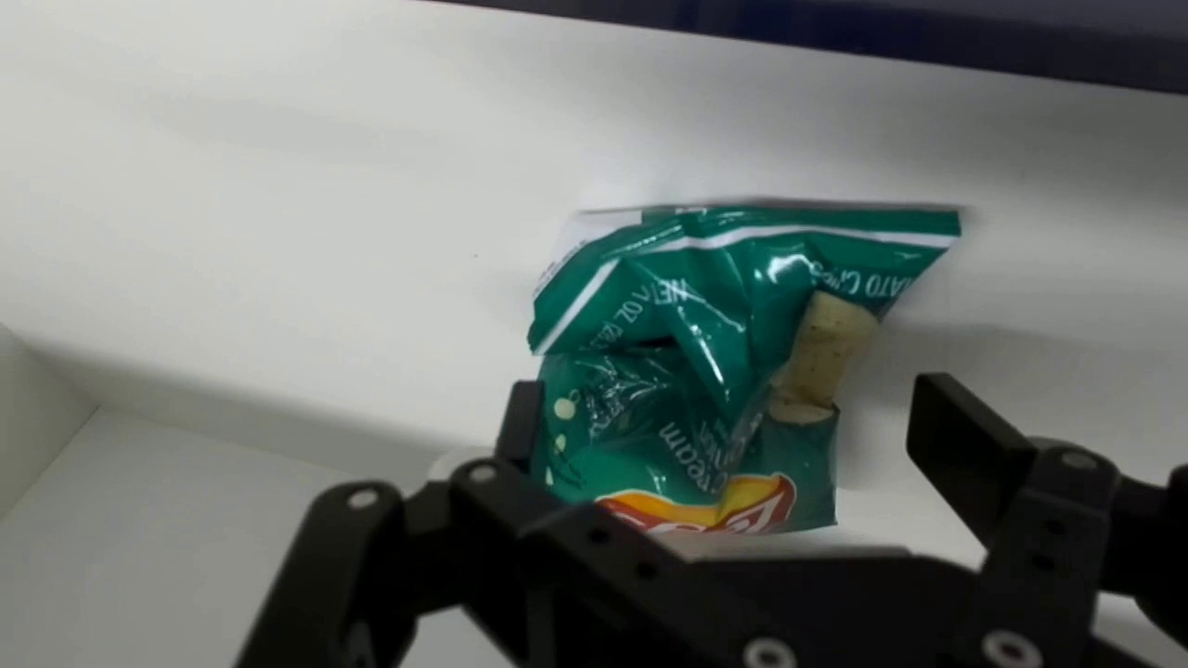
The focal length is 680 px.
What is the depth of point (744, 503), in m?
0.191
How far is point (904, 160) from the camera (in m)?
0.160
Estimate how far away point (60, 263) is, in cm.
30.6
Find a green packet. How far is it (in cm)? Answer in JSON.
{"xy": [678, 290], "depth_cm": 17.7}
